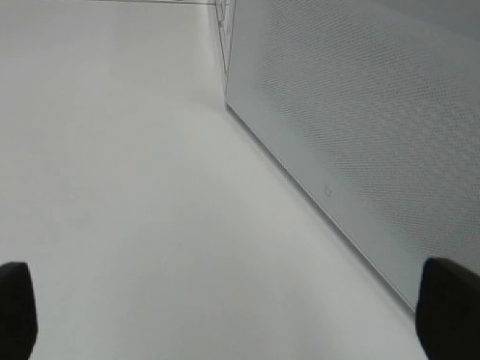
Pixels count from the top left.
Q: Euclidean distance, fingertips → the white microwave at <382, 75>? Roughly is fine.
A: Distance is 24 cm.
